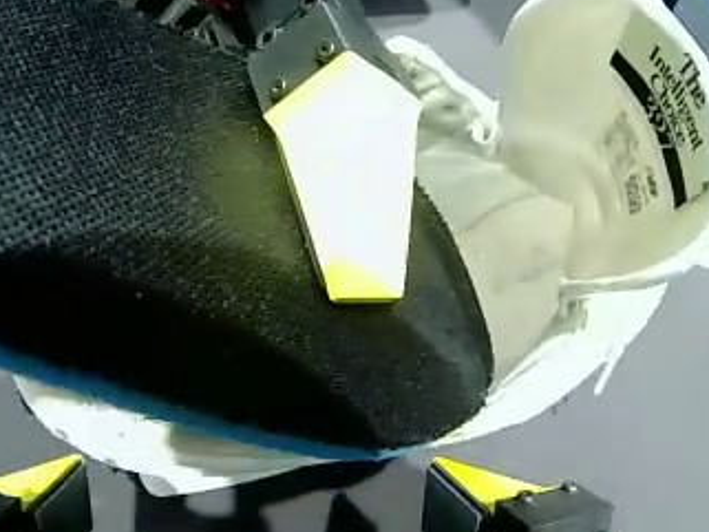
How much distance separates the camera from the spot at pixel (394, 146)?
around 7.9 cm
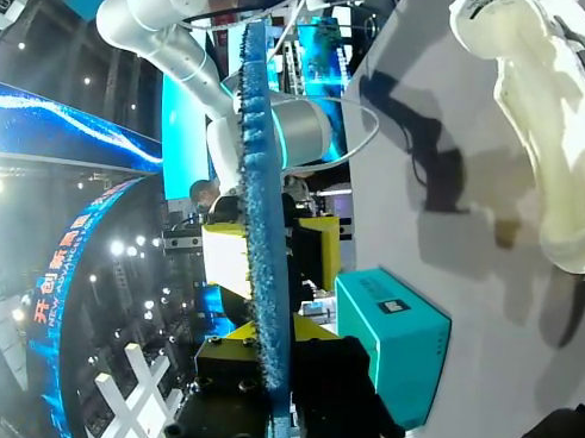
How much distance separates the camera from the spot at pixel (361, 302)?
around 49.5 cm
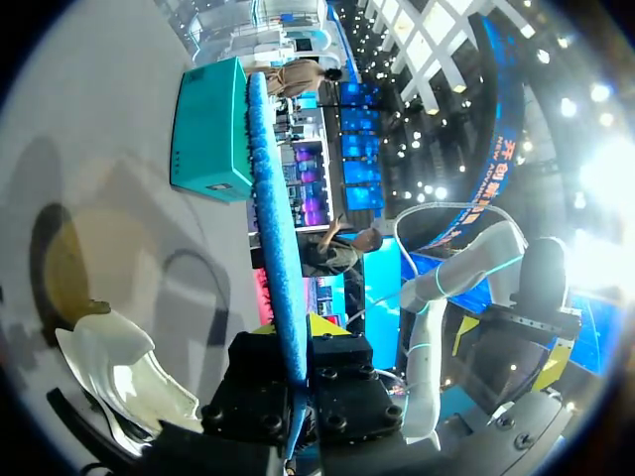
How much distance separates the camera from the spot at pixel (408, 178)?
around 533.3 cm
